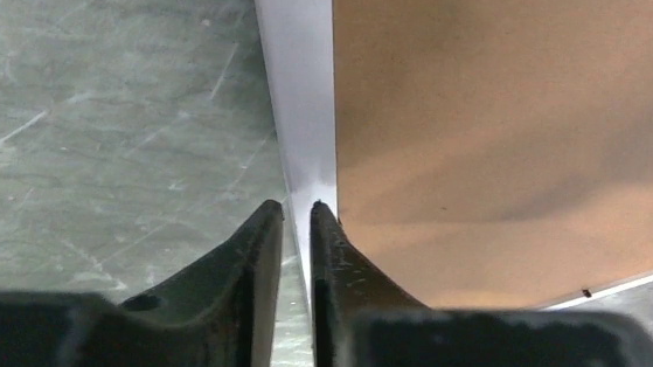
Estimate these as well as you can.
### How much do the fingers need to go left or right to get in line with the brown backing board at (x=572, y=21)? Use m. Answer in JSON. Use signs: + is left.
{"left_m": -0.077}

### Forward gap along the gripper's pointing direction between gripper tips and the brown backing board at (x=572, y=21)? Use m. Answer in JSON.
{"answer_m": 0.036}

